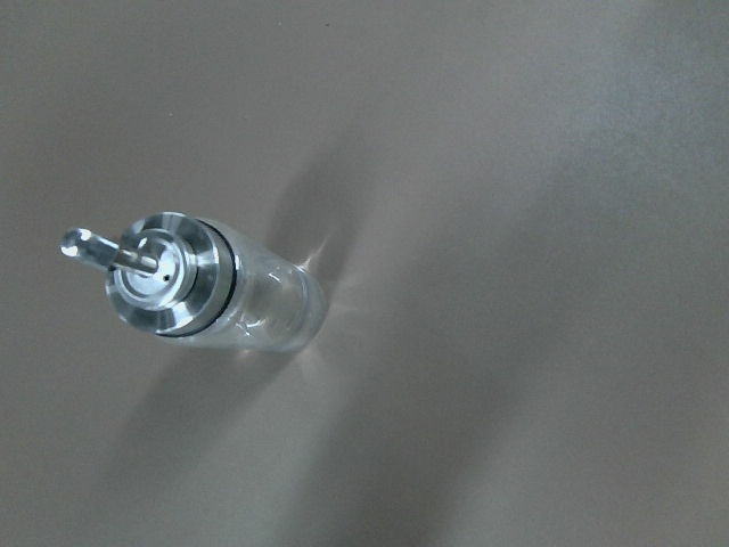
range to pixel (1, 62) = 0.448 m
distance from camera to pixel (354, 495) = 0.353 m
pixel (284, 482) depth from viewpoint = 0.362 m
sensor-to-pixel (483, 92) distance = 0.375 m
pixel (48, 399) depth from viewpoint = 0.399 m
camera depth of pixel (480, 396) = 0.348 m
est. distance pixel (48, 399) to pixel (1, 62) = 0.290 m
